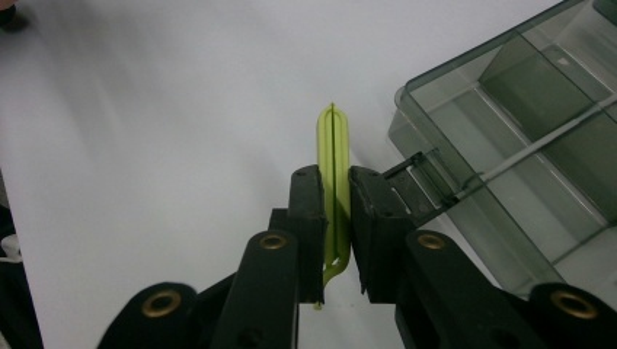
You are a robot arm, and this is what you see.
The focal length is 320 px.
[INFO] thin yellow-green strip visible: true
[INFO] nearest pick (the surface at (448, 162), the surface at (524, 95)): the surface at (448, 162)
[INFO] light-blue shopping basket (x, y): no light-blue shopping basket in this image
